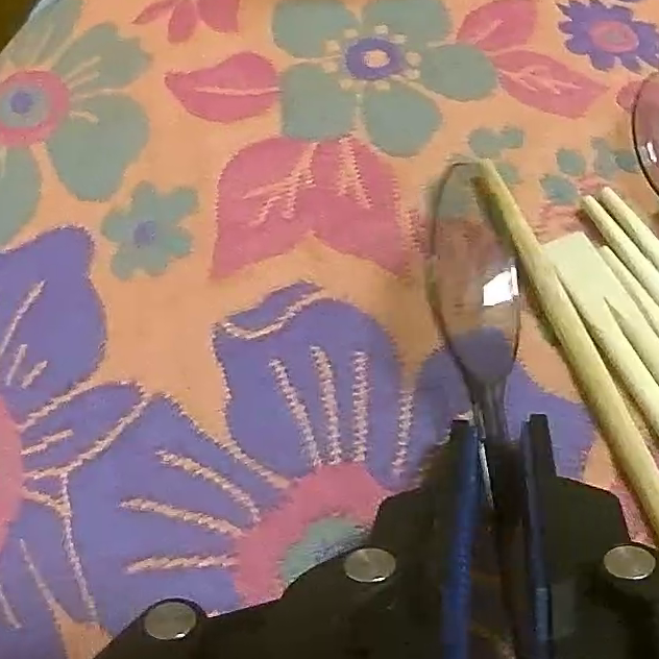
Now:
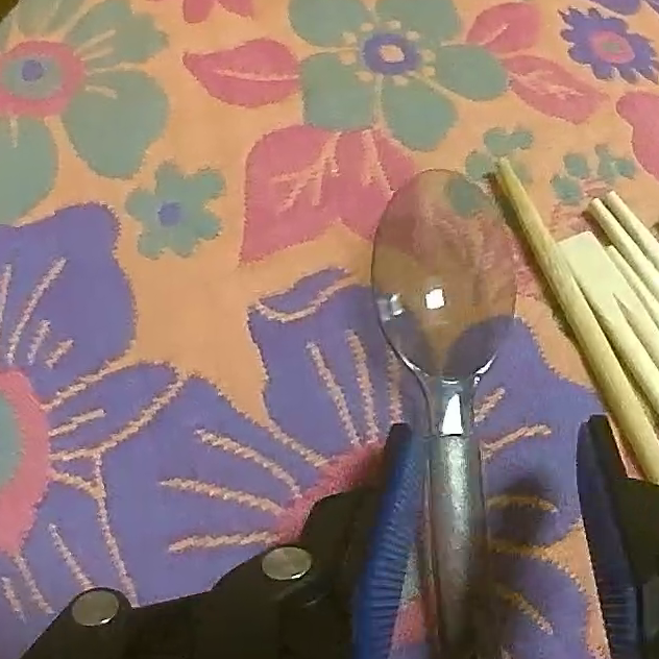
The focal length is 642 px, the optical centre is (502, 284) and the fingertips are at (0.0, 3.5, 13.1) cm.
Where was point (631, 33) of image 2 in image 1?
[636, 21]
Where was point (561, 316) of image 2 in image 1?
[545, 323]
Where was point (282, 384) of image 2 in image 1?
[243, 402]
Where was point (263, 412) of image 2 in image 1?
[224, 431]
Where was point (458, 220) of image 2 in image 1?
[438, 226]
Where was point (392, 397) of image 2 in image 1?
[359, 416]
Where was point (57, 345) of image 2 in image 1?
[33, 367]
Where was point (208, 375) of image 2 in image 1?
[171, 395]
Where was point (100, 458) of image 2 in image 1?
[67, 477]
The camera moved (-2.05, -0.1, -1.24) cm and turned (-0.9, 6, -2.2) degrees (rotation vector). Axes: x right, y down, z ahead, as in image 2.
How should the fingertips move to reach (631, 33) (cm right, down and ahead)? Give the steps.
In image 1: (636, 21)
Lens distortion: significant, but it mostly cancels in the depth
Without the rotation = (636, 21) rotated by (0.9, -6, 2.2) degrees = (578, 18)
Disparity in x = 578 - 631 = -53 px
Pixels from centre = 578 - 502 = 76 px
Depth = (focal length × move right - pixels from centre × move ahead) / disparity = (642 × (-2.05) - 76 × (-1.24)) / (-53) = (-1316.1 - (-94.24)) / (-53) = -1221.86 / (-53) = 23.1 cm
Right of the camera ≈ 5.0 cm
Down from the camera ≈ -9.7 cm
Offset = (right, down, depth) - fingertips = (5.0, -9.7, 23.1) - (0.0, 3.5, 13.1) = (5.0, -13.2, 10.0) cm
Is that point where the fingertips would close? no
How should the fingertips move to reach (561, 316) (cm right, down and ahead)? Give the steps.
In image 1: (545, 323)
Lens distortion: small
Without the rotation = (545, 323) rotated by (0.9, -6, 2.2) degrees = (476, 313)
Disparity in x = 476 - 561 = -85 px
Pixels from centre = 476 - 502 = -26 px
Depth = (focal length × move right - pixels from centre × move ahead) / disparity = (642 × (-2.05) - (-26) × (-1.24)) / (-85) = (-1316.1 - 32.24) / (-85) = -1348.34 / (-85) = 15.9 cm
Right of the camera = (x - centre x) × depth / focal length = (561 - 502) × 15.9 / 642 = 1.5 cm
Down from the camera = (y - centre y) × depth / focal length = (316 - 284) × 15.9 / 642 = 0.8 cm
Offset = (right, down, depth) - fingertips = (1.5, 0.8, 15.9) - (0.0, 3.5, 13.1) = (1.5, -2.7, 2.8) cm
Is that point where the fingertips would close? no
